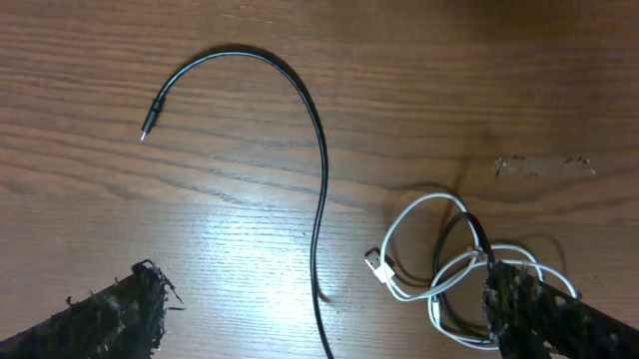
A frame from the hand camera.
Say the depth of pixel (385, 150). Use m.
0.249

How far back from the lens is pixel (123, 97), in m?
0.239

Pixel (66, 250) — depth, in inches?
10.9

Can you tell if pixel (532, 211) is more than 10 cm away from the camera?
yep

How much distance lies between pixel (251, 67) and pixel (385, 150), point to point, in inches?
4.6

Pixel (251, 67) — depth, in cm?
23.3

